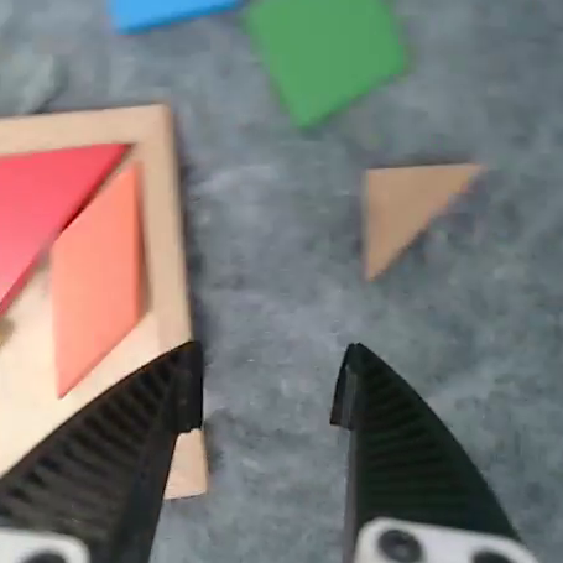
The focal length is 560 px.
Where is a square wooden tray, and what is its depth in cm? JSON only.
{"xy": [11, 407], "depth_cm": 18.6}
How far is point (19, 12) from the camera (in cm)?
16.7
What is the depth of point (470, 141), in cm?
17.4
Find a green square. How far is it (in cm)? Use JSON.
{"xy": [324, 31], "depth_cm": 16.1}
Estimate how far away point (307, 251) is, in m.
0.180
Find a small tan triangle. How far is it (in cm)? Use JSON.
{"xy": [407, 197], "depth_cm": 17.1}
